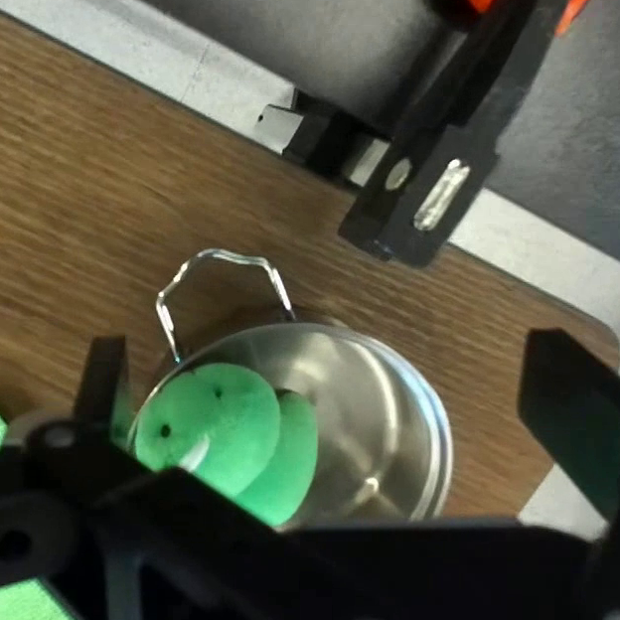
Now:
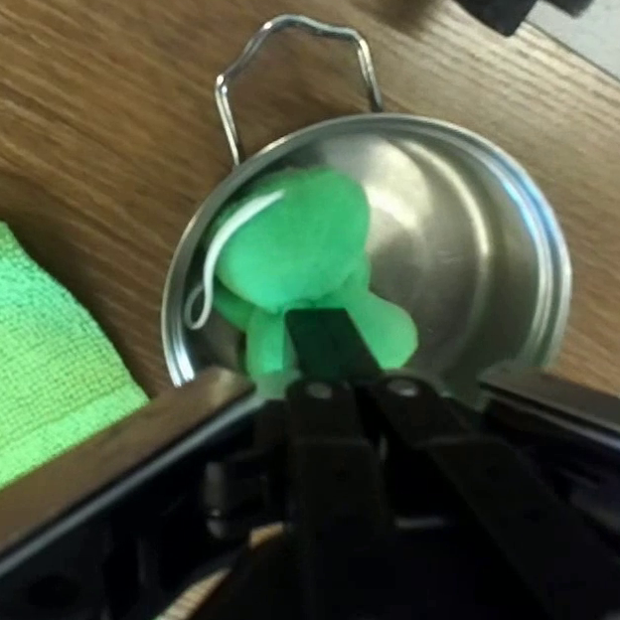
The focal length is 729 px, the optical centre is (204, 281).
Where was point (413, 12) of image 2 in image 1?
[319, 222]
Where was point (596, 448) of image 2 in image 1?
on the gripper
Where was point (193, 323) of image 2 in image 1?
hidden
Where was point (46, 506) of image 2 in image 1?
on the gripper
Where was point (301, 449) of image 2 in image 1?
on the gripper
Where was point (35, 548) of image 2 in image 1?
on the gripper
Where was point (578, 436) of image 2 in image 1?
on the gripper
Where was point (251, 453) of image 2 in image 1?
on the gripper
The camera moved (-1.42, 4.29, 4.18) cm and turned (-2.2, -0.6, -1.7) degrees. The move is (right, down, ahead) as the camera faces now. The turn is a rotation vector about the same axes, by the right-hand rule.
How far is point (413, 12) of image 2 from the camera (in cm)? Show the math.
Same point in image 1: (319, 222)
Lens distortion: small
With the camera's turn undone = (319, 222) rotated by (2.2, 0.6, 1.7) degrees = (329, 197)
Parallax in y = 197 - 12 = 185 px
Pixels from centre = 197 - 281 = -84 px
Depth = (focal length × move down - pixels from centre × move ahead) / parallax = (729 × 4.29 - (-84) × 4.18) / 185 = (3127.41 - (-351.12)) / 185 = 3478.53 / 185 = 18.8 cm
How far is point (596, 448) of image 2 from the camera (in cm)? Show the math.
Same point in image 1: it moves with the camera, so can't triangulate
Depth ≈ 11.3 cm
